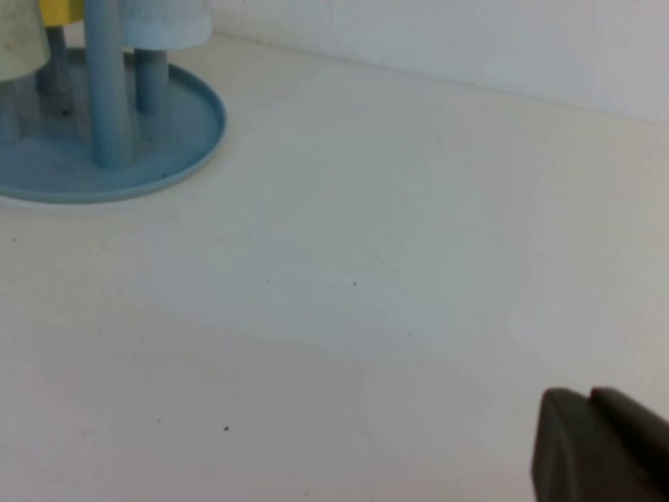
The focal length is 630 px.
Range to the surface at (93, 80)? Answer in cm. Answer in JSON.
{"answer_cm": 37.0}
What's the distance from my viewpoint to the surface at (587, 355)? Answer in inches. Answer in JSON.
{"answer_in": 13.2}
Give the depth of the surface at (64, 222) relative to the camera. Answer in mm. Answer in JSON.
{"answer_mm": 353}
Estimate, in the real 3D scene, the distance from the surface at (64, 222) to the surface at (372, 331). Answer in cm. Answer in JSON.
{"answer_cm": 18.2}
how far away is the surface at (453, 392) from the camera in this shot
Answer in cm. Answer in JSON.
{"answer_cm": 30.3}
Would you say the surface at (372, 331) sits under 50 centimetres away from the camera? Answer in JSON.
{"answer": true}
